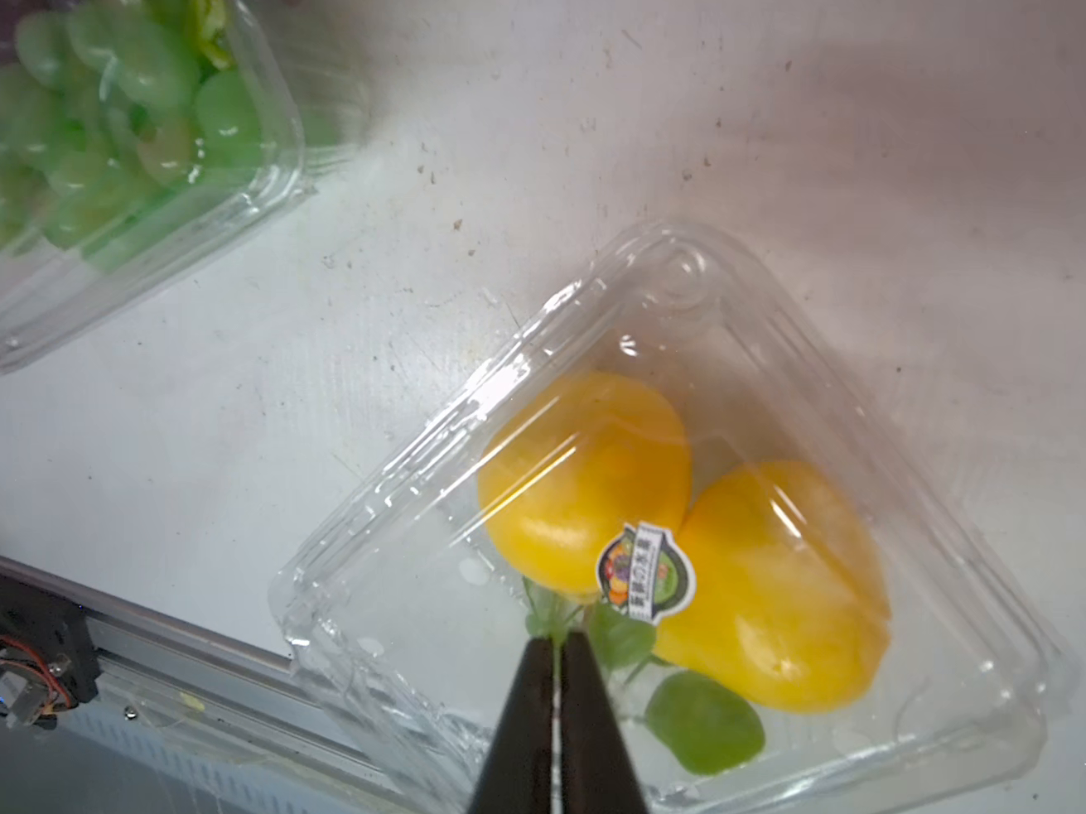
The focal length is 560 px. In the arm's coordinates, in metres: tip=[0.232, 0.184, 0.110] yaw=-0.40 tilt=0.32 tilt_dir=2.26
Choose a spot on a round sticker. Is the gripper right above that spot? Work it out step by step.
Round sticker: at (644, 570)
Where the gripper would land: (621, 505)
Offset right in the image ≈ 0.008 m
Offset up in the image ≈ -0.013 m
Image right, in the arm's axes = (cos(yaw), sin(yaw)) = (cos(-0.40), sin(-0.40)) = (0.921, -0.389)
Image up, in the arm's axes = (-sin(yaw), cos(yaw)) = (0.389, 0.921)
Move = offset right × image right + offset up × image up = 0.008 × (0.921, -0.389) + (-0.013) × (0.389, 0.921) = (0.002, -0.015) m
New position = tip + move = (0.232, 0.184) + (0.002, -0.015) = (0.234, 0.169) m
Length of the move = √(0.002² + (-0.015)²) = 0.015 m
Lined up (within 0.02 m)? 0.015 < 0.02, so yes
